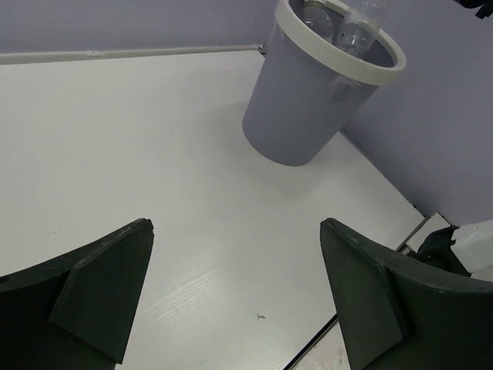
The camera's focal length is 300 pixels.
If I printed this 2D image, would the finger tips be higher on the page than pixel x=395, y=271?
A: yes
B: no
A
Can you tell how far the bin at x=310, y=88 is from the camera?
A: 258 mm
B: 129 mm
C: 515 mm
C
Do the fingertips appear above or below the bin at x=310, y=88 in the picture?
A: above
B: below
B
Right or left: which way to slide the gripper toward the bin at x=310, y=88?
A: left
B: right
B
